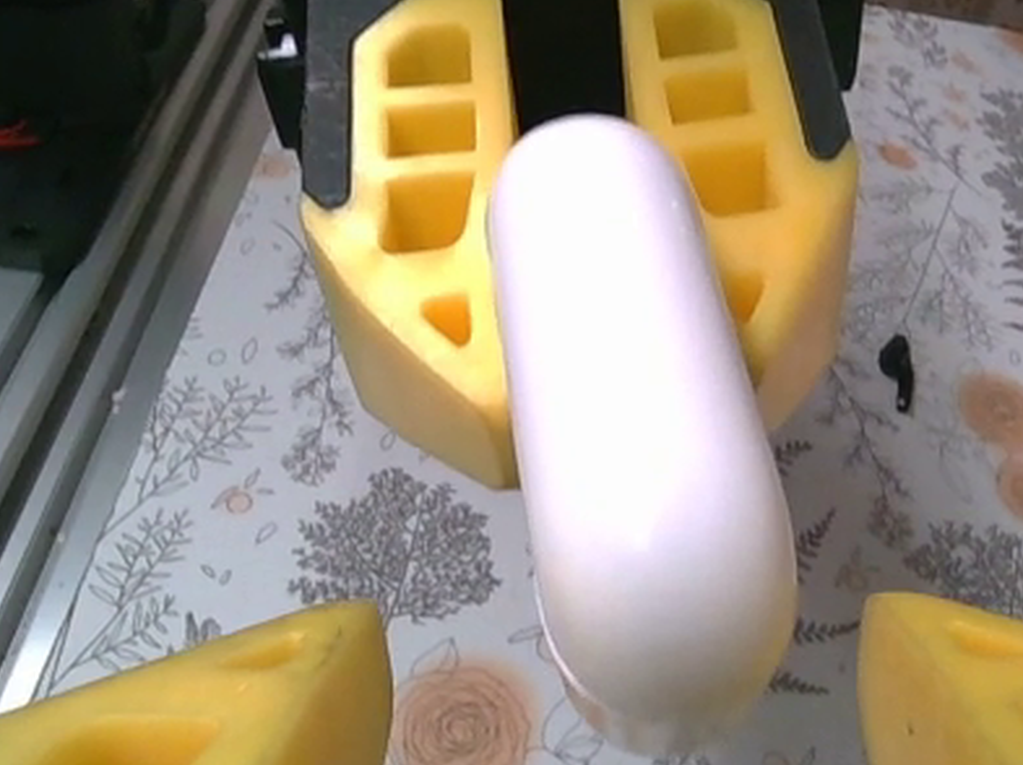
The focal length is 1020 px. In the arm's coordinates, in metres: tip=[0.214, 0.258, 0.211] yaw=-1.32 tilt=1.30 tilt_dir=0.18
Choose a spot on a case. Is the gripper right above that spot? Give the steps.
Case: pixel (633, 415)
Going straight down, the gripper lands at: (627, 646)
Offset right in the picture ≈ -0.004 m
Offset up in the picture ≈ 0.008 m
Picture right, in the arm's axes = (cos(yaw), sin(yaw)) = (cos(-1.32), sin(-1.32)) = (0.248, -0.969)
Picture up, in the arm's axes = (-sin(yaw), cos(yaw)) = (0.969, 0.248)
Move = offset right · picture right + offset up · picture up = -0.004 · (0.248, -0.969) + 0.008 · (0.969, 0.248) = (0.007, 0.006) m
New position = tip + move = (0.214, 0.258) + (0.007, 0.006) = (0.221, 0.264) m
Length of the move = √(0.007² + 0.006²) = 0.009 m
Lined up (within 0.02 m)? 0.009 < 0.02, so yes
